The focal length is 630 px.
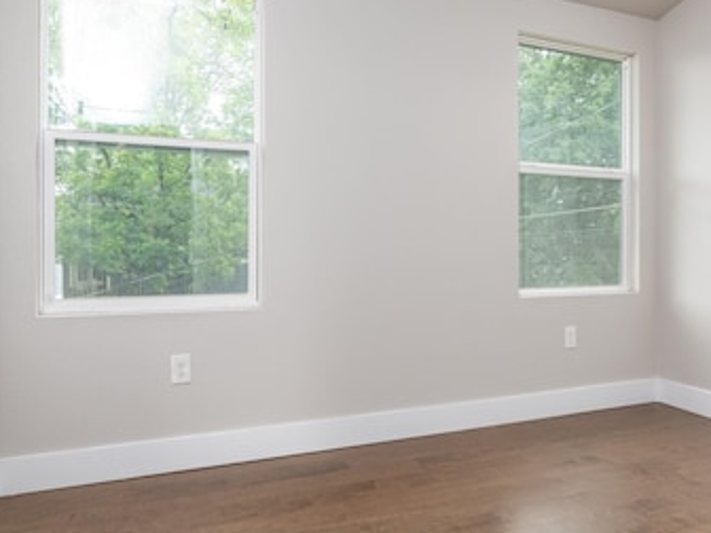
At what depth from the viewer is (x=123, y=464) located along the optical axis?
284 cm

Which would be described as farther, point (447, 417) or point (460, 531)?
point (447, 417)

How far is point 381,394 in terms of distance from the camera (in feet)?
10.5

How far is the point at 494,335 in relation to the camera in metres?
3.40

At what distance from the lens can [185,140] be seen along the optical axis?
9.61ft

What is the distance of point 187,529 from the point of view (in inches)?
90.6

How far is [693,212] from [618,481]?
5.94 ft

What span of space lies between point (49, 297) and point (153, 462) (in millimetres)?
808

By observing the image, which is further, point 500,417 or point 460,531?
point 500,417

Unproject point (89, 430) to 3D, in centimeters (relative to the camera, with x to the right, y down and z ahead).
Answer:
(-106, 67, 281)

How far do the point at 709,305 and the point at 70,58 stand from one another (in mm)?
3432

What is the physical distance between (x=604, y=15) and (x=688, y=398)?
238 cm

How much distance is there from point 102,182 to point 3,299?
0.58 meters

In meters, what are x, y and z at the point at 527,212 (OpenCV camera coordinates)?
(1.02, -0.32, 3.53)

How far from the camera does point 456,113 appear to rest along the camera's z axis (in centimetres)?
331

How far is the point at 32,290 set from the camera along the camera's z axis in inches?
108

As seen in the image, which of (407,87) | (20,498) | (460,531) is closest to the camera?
(460,531)

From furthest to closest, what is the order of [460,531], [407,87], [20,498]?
1. [407,87]
2. [20,498]
3. [460,531]

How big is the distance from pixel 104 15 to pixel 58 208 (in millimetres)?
846

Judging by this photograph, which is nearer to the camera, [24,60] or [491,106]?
[24,60]

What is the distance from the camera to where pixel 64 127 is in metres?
2.81

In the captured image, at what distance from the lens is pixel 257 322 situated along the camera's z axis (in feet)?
9.82

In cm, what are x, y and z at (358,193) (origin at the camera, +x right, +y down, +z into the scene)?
(4, -36, 314)
